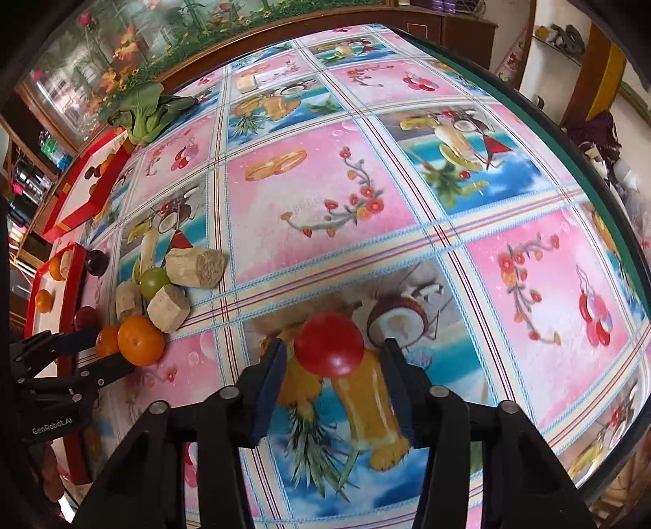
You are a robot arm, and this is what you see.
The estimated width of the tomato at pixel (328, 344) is 31 millimeters.
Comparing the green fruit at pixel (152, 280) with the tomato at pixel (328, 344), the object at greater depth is the green fruit.
